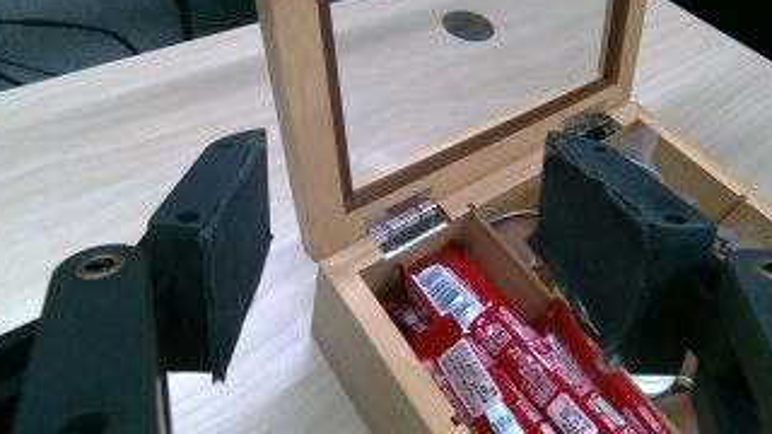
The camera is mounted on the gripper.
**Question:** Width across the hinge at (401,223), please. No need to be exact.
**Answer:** 2cm.

